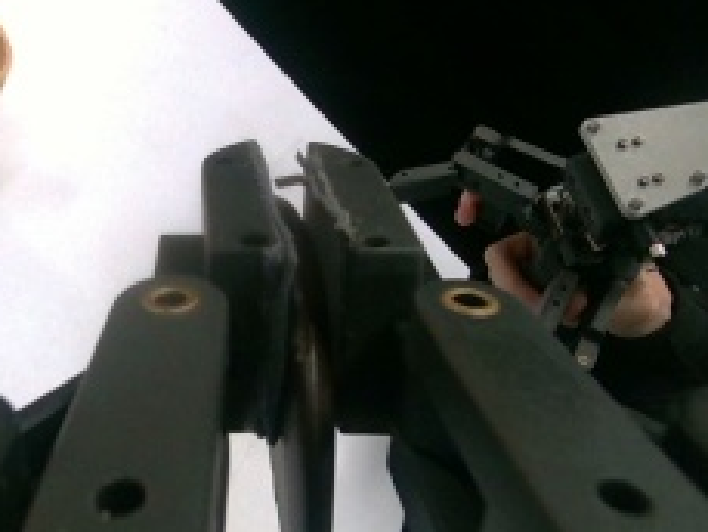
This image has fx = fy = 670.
Camera-to-point at (400, 38) range? A rough figure will do.

About 47 in.

distance from camera to the point at (162, 23)? A rough figure will do.

About 19 in.

Can you tell how far the point at (88, 7) is from the camera? A rough figure will do.

About 17 in.

What's the as-the-crow-flies distance from the point at (400, 38) to the point at (88, 7)? A rough figure will do.

About 33 in.

How far away does the point at (394, 403) sit from the point where this was shot? A rough figure will do.

About 4 in.

What's the depth to the point at (360, 38)? A rough figure will do.

About 47 in.

Can you tell how far the point at (595, 289) is from the camera? A rough figure will do.

About 15 in.

I need to know: is the point at (119, 332) over 6.1 in from the camera? Return a boolean.

False

